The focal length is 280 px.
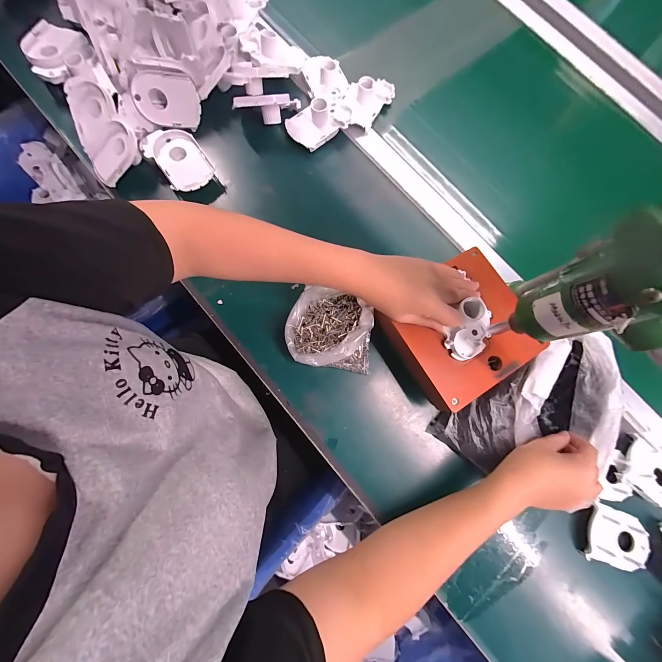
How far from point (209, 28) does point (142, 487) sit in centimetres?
60.7

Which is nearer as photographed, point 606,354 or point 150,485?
point 150,485

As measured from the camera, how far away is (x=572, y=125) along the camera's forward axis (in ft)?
2.217

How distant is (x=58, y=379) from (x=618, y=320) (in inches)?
14.23

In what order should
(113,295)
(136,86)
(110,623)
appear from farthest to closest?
(136,86), (113,295), (110,623)

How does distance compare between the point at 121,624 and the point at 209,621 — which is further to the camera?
the point at 209,621

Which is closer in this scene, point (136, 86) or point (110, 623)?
point (110, 623)

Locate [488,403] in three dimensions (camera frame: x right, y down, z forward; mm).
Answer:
(192, 89, 347)

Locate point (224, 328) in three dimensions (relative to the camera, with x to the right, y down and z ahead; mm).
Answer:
(-147, -3, 393)

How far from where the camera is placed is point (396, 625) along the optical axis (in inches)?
10.37

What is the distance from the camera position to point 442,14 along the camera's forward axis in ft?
1.777

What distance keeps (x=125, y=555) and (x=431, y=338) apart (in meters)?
0.319

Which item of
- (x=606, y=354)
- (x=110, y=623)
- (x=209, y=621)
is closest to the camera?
(x=110, y=623)

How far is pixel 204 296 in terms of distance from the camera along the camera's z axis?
39.7 cm

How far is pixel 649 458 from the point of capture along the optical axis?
0.362 meters

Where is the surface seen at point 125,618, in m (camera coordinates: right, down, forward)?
(-0.119, 0.166, 0.165)

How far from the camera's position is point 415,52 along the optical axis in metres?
0.583

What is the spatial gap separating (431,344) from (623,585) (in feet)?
1.344

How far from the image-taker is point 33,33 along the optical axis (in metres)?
0.422

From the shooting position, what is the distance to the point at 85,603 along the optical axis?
0.155m

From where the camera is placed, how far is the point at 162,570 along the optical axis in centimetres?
18.7

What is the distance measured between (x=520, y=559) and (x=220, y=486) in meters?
0.371

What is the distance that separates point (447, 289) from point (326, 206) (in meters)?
0.239
